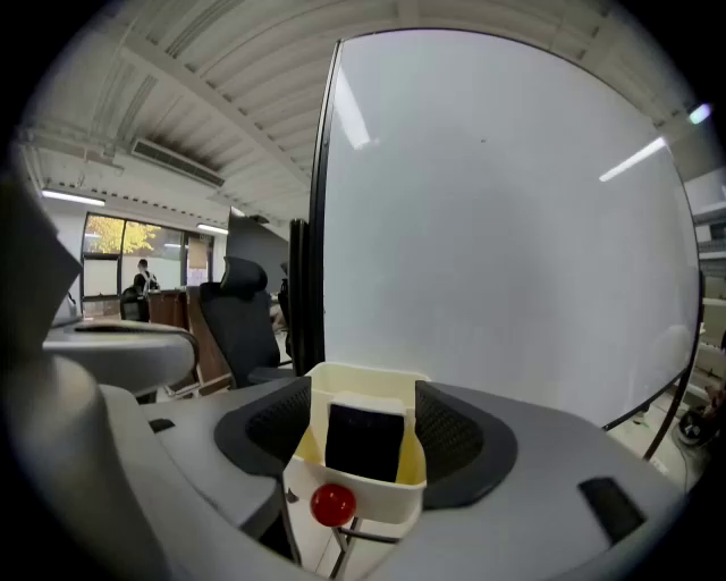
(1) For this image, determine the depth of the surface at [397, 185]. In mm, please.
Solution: approx. 159 mm
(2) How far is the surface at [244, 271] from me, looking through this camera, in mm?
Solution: approx. 742 mm
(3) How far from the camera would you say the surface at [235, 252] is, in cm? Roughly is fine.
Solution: approx. 120 cm
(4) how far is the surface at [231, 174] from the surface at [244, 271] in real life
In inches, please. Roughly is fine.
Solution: approx. 114 in
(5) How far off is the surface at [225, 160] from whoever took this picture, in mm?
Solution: approx. 1820 mm
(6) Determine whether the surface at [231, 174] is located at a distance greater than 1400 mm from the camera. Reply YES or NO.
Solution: YES
